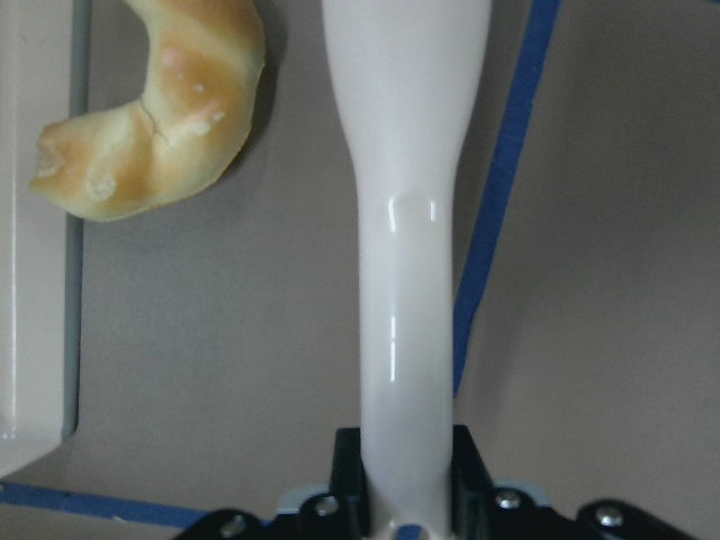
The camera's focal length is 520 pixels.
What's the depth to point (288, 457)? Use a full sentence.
In this image, the depth of point (288, 457) is roughly 215 millimetres.
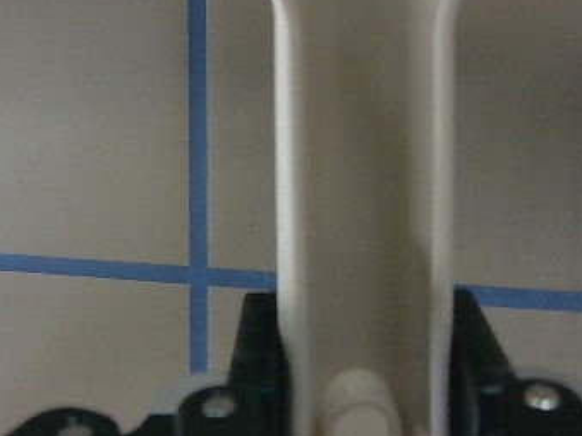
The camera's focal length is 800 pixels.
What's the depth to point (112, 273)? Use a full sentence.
In this image, the depth of point (112, 273) is roughly 440 millimetres.
